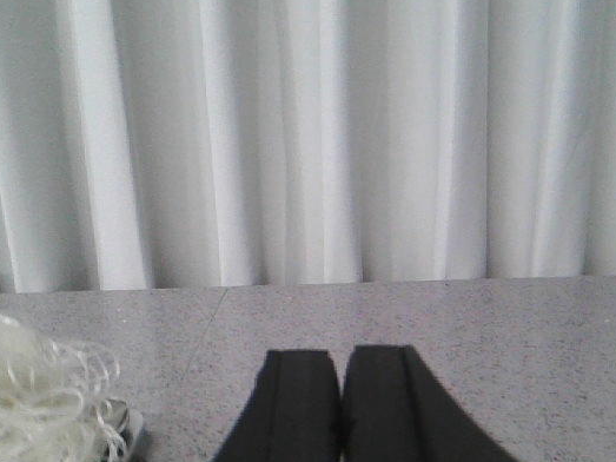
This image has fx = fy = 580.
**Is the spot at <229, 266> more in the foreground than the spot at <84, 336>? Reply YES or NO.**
NO

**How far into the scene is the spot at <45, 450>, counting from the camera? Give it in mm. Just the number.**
324

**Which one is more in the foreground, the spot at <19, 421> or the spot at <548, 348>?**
spot at <19, 421>

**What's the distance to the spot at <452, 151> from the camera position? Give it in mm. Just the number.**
680

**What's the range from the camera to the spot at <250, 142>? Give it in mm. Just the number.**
698

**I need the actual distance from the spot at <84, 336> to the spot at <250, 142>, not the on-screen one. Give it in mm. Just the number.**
283

